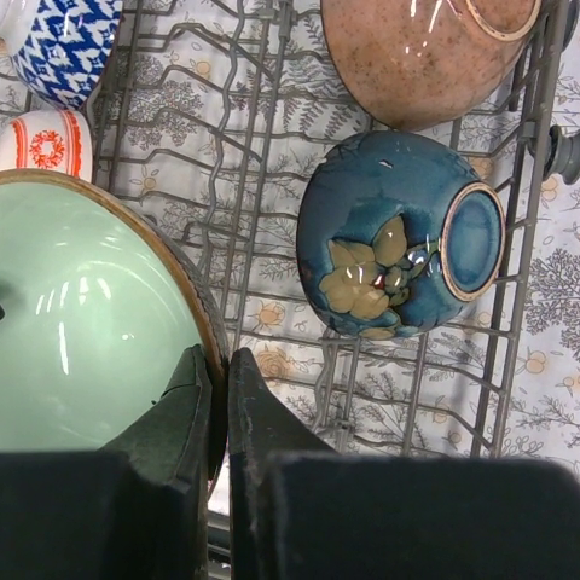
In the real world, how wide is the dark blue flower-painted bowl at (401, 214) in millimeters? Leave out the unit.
110
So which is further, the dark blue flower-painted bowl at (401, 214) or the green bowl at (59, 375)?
dark blue flower-painted bowl
